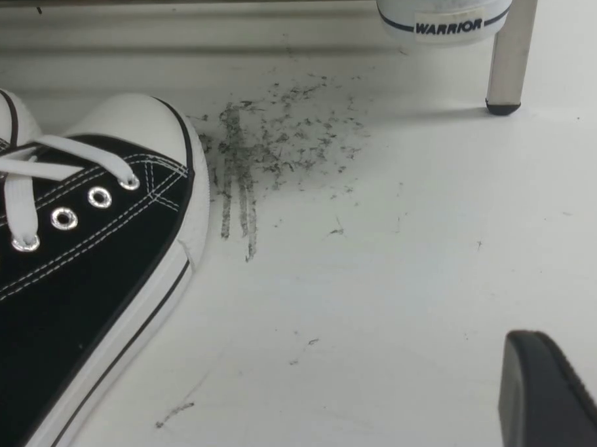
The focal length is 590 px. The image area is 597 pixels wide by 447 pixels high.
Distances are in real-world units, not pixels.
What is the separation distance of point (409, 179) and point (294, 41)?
204 millimetres

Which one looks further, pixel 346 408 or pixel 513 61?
pixel 513 61

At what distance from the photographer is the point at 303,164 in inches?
14.50

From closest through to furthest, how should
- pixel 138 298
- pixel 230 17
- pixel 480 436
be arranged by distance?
pixel 480 436 → pixel 138 298 → pixel 230 17

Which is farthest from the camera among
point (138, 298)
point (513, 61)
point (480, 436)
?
point (513, 61)

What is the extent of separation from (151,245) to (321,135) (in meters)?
0.152

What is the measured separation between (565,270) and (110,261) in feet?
0.681

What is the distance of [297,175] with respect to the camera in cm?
36.1

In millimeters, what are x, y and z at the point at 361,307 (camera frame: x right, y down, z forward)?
(30, 40, 278)

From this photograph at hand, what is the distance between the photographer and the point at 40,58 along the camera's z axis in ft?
1.799

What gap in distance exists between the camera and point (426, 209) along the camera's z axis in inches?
12.59

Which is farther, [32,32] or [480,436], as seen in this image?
[32,32]

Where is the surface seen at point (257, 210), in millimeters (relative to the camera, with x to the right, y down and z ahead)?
(-23, -7, 343)

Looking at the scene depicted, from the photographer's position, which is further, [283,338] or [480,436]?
[283,338]

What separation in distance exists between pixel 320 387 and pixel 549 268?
0.403ft

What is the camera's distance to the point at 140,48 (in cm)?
52.7

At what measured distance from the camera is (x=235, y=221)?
1.114 feet

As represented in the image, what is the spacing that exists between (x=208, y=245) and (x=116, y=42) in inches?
11.62

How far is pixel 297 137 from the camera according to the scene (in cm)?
39.1

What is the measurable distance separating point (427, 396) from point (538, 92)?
237 mm

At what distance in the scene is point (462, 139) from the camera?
0.359 m

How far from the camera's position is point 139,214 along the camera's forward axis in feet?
0.922

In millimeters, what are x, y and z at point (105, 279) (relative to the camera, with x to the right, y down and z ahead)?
(-82, 24, 262)
